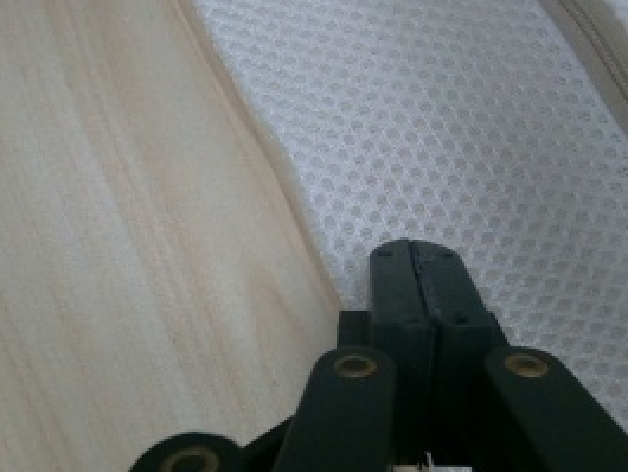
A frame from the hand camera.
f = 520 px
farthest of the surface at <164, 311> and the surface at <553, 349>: surface at <164, 311>
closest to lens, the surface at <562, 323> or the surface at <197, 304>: surface at <562, 323>
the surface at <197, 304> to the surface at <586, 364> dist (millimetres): 80
